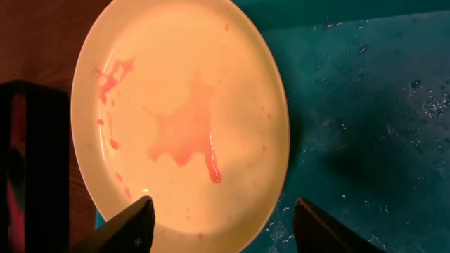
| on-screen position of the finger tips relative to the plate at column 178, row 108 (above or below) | below |
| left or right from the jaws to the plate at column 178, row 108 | left |
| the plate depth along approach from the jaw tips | 0.080 meters |
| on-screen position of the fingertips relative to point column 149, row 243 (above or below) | above |
